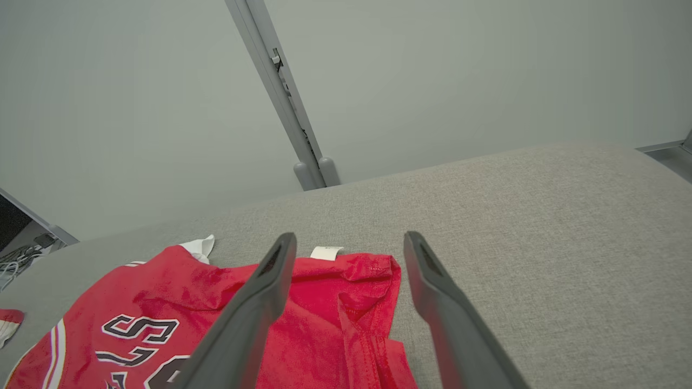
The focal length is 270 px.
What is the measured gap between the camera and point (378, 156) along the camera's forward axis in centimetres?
68.6

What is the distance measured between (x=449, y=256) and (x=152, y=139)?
0.75m

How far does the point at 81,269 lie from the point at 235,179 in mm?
406

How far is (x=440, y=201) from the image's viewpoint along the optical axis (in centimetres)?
30.7

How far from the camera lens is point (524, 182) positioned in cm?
29.8

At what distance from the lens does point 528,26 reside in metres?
0.48

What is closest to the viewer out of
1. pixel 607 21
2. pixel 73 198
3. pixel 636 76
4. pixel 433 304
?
pixel 433 304

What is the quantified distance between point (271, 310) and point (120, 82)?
2.467ft

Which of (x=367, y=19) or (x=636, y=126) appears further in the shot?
(x=636, y=126)

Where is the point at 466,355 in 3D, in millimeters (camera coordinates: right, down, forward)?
(29, 34, 64)

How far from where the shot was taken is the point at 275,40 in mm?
511

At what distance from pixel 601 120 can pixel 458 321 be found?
806mm

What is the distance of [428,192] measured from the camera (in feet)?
1.07

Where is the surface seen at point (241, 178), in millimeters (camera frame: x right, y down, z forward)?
(-293, -108, 749)

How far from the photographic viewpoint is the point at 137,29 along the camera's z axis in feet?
1.64

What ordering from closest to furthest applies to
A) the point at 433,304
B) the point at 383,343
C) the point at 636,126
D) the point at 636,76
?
1. the point at 433,304
2. the point at 383,343
3. the point at 636,76
4. the point at 636,126

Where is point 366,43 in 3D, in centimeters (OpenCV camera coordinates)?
(3.9, -33.2, 51.0)

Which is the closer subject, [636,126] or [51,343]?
[51,343]

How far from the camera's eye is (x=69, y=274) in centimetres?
40.5

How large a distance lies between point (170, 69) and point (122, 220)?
0.59 meters

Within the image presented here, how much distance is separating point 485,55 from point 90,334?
28.68 inches

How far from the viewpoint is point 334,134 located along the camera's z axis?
0.65 m

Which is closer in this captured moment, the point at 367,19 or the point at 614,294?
the point at 614,294
